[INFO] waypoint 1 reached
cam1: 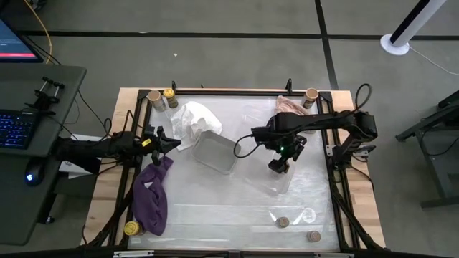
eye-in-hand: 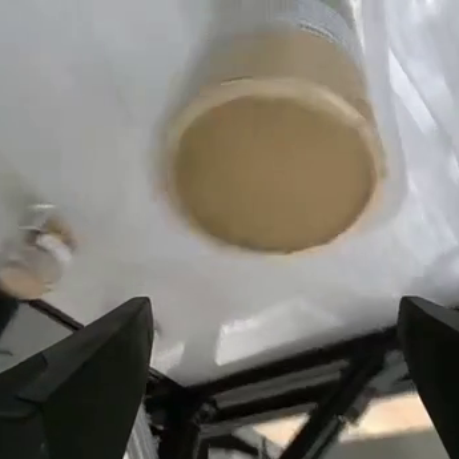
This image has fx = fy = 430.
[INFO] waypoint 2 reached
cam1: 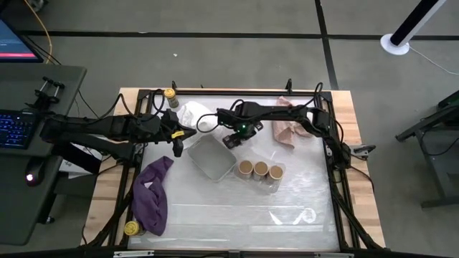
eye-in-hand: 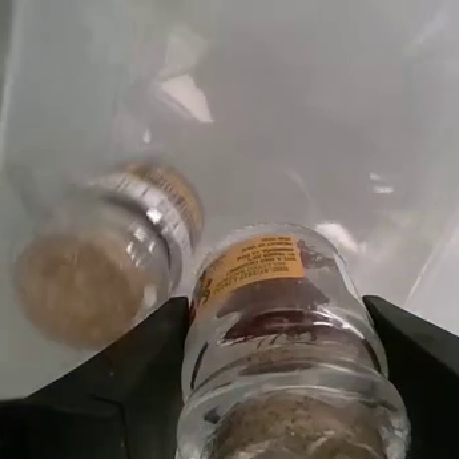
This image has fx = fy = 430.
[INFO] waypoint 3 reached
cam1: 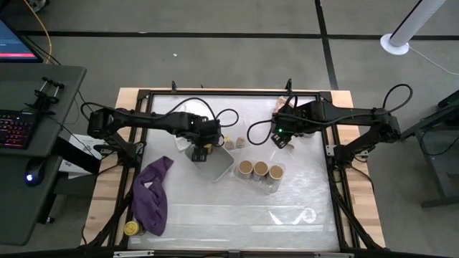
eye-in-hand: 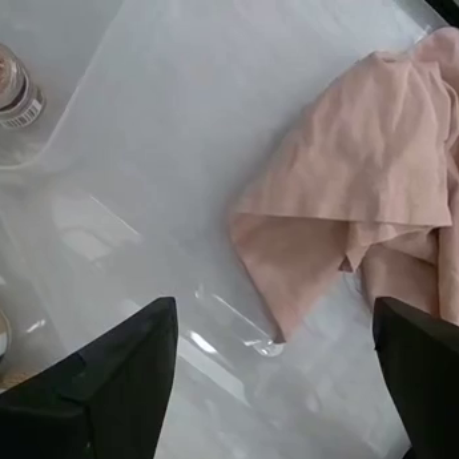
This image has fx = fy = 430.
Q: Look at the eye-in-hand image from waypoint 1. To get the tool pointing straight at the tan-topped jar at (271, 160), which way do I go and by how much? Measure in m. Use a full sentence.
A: In the wrist camera view, aligning the jaws with the tan-topped jar at (271, 160) takes a move of 0.002 meters to the left and 0.036 meters up.
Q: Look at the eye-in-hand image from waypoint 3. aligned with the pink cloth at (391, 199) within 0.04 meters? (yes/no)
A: no
